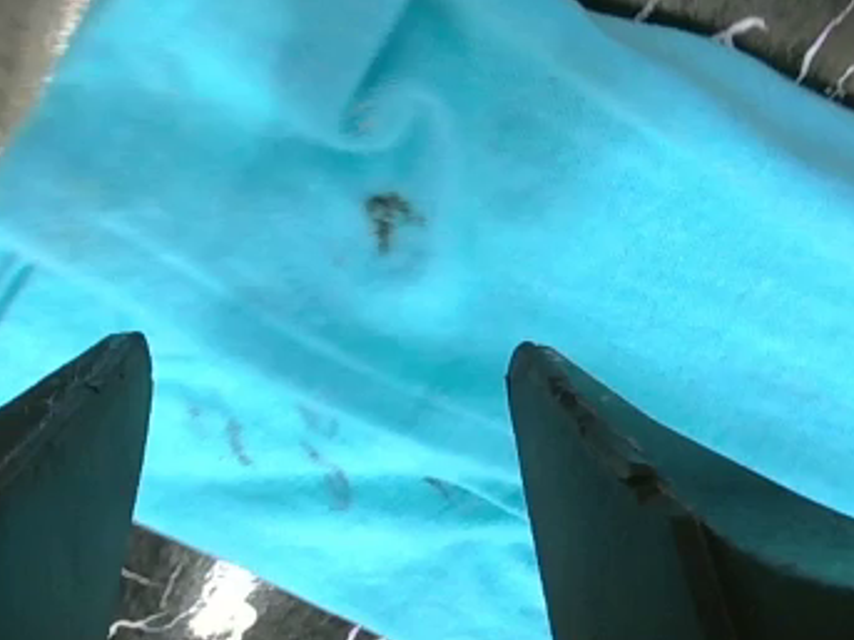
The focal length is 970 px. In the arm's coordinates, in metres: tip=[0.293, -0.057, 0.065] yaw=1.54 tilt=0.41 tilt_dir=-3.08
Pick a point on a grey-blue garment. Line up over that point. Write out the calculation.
Grey-blue garment: pixel (334, 155)
Going straight down, the gripper lands at: (342, 246)
Gap right in the picture ≈ -0.002 m
Gap up in the picture ≈ 0.019 m
Picture right, in the arm's axes = (cos(yaw), sin(yaw)) = (cos(1.54), sin(1.54)) = (0.031, 1.000)
Picture up, in the arm's axes = (-sin(yaw), cos(yaw)) = (-1.000, 0.031)
Move = gap right · picture right + gap up · picture up = -0.002 · (0.031, 1.000) + 0.019 · (-1.000, 0.031) = (-0.019, -0.001) m
New position = tip + move = (0.293, -0.057) + (-0.019, -0.001) = (0.274, -0.058) m
Length of the move = √((-0.019)² + (-0.001)²) = 0.019 m
Lined up before moving (within 0.02 m)? 0.019 < 0.02, so yes
